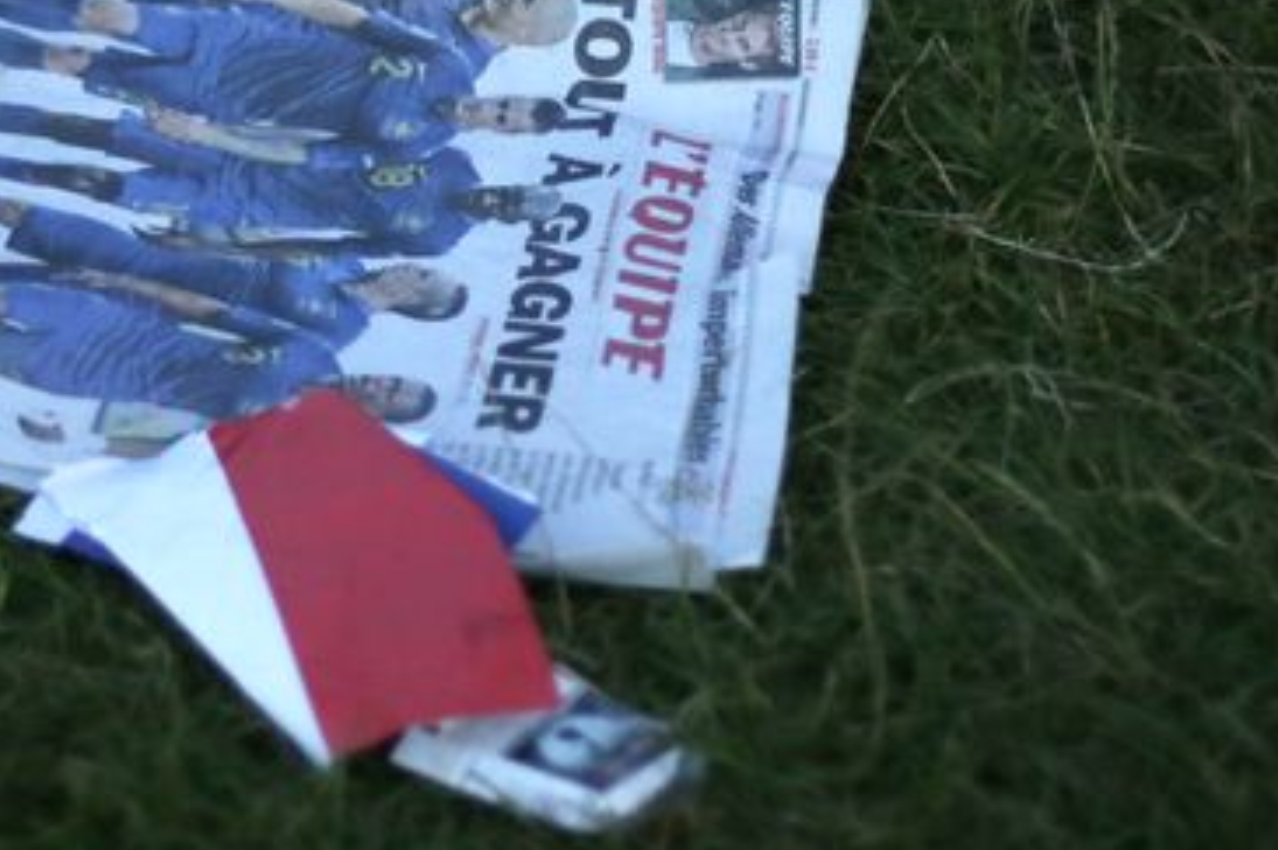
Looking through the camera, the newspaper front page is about 1.8 meters away.
